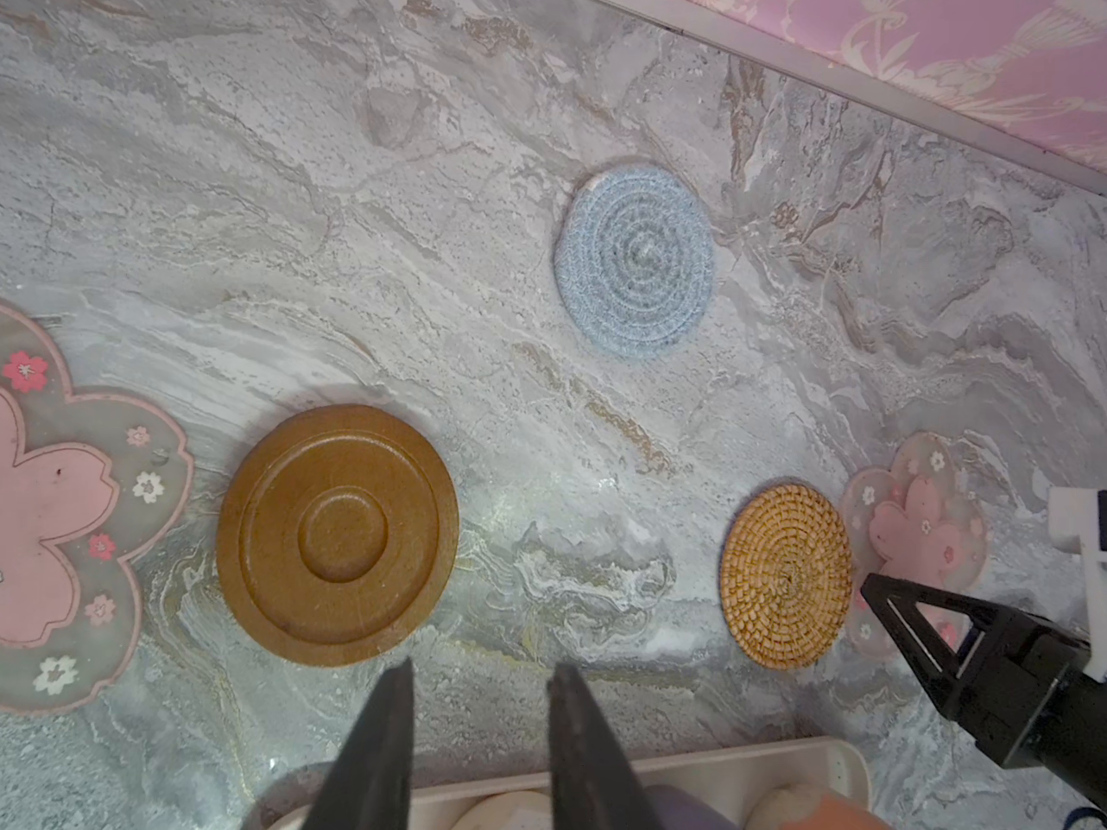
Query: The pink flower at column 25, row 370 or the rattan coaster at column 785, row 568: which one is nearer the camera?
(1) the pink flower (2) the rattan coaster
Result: 1
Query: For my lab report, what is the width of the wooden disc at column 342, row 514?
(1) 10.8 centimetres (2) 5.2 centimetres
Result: 1
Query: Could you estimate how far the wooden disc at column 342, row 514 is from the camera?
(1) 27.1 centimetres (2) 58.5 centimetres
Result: 1
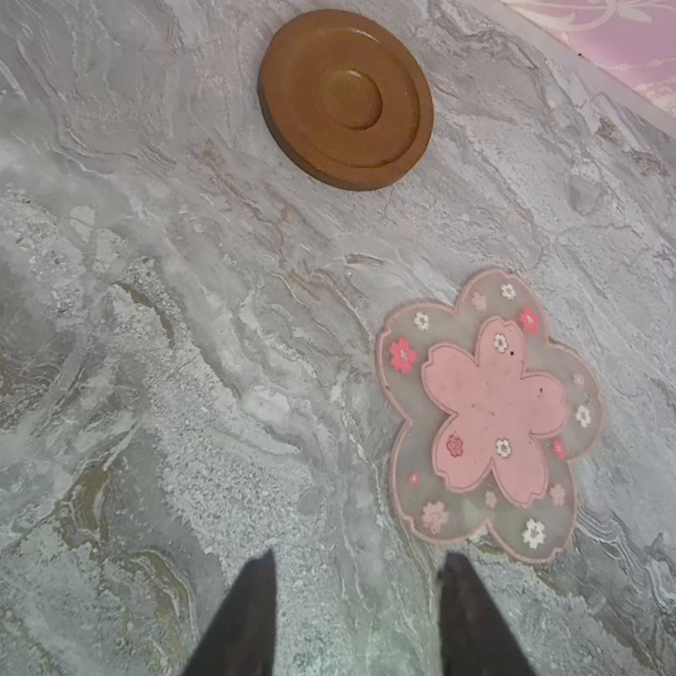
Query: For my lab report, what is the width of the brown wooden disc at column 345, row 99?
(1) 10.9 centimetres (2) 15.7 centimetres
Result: 1
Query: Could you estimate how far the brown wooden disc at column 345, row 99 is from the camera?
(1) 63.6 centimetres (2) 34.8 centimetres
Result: 2
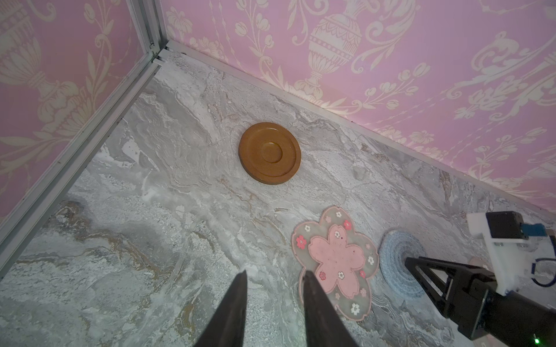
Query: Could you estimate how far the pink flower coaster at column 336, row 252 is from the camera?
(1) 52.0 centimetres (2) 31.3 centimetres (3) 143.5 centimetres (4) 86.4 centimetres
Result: 2
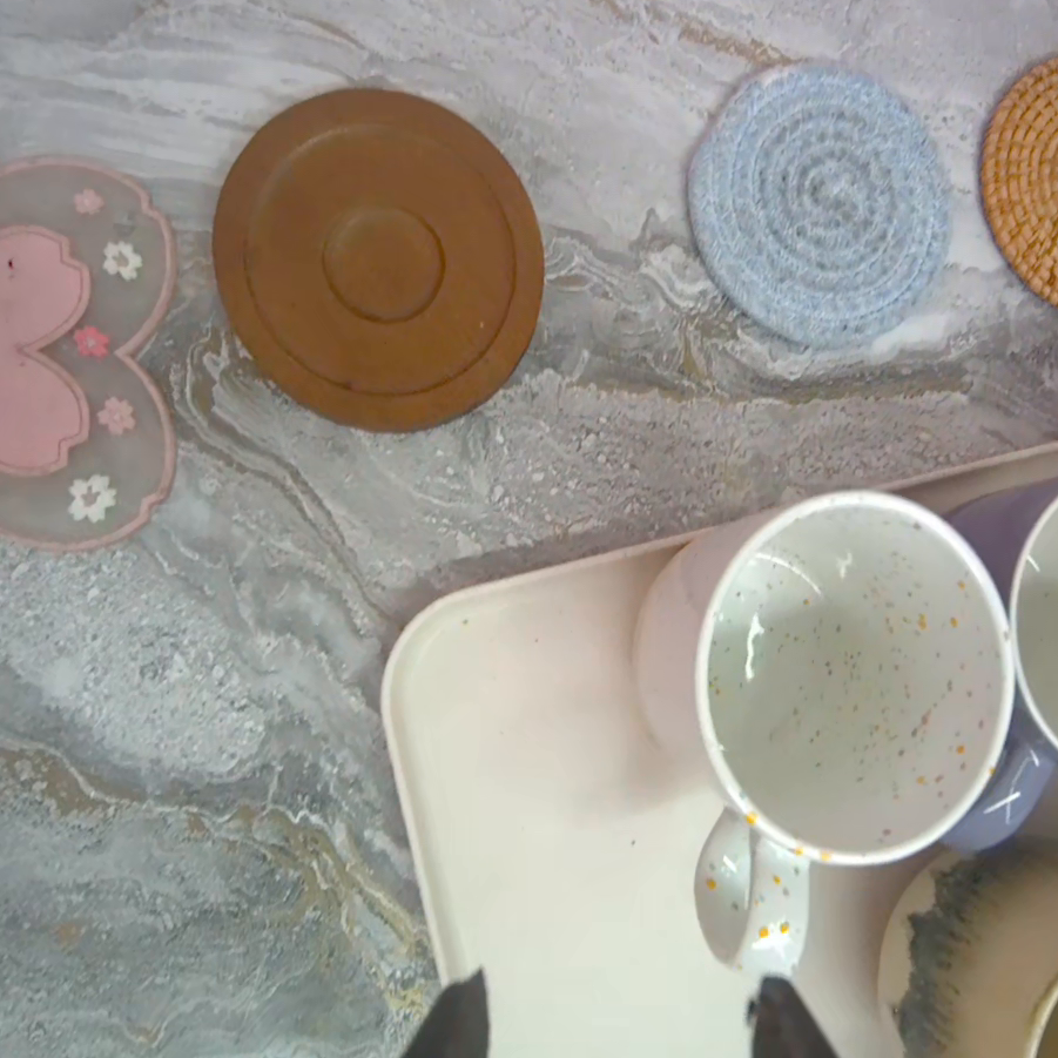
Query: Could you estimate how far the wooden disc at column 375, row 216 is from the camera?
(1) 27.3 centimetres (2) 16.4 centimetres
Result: 1
